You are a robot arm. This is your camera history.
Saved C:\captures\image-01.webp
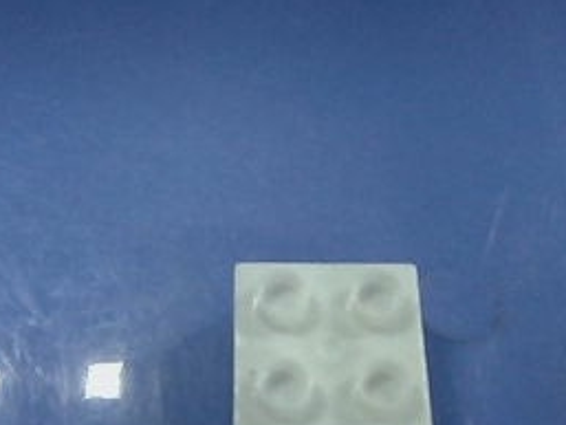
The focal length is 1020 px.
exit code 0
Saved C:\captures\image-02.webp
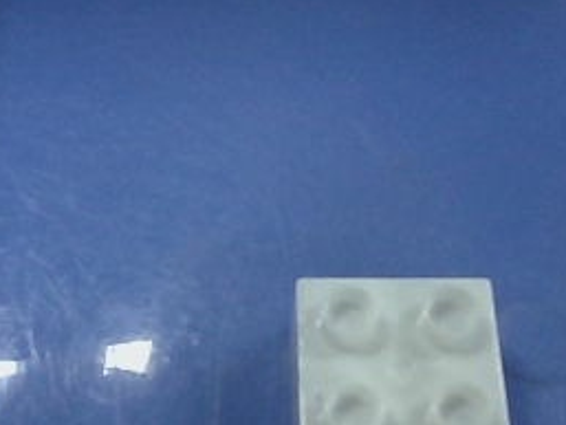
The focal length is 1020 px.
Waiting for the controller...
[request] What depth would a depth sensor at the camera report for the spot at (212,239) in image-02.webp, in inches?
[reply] 7.5
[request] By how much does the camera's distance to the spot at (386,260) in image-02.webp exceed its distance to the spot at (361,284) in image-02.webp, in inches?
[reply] 1.0
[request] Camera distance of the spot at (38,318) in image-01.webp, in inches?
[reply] 7.5
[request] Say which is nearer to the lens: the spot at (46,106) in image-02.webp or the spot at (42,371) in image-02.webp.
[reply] spot at (42,371) in image-02.webp
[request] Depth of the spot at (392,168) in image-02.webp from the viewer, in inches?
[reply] 7.9
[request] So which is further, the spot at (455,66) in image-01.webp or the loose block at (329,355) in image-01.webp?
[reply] spot at (455,66) in image-01.webp
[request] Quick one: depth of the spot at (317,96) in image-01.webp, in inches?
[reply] 8.7
